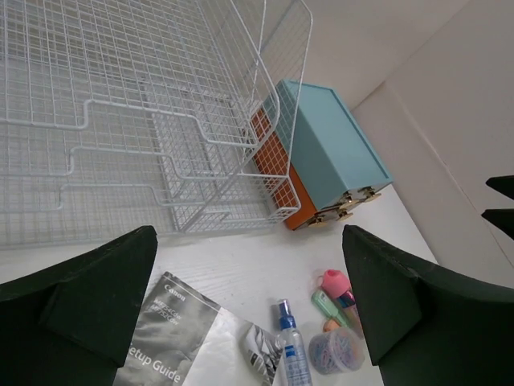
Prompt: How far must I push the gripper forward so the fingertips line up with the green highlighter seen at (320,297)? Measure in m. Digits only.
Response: 0.117

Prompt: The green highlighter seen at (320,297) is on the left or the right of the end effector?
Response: right

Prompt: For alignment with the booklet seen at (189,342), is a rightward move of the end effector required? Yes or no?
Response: no

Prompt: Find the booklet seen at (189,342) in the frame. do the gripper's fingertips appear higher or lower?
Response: higher

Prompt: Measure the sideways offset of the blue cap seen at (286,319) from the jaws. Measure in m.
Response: right: 0.045

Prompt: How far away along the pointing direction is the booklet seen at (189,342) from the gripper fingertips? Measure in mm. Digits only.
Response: 23

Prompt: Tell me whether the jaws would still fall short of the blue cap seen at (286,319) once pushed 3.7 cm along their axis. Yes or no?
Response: yes

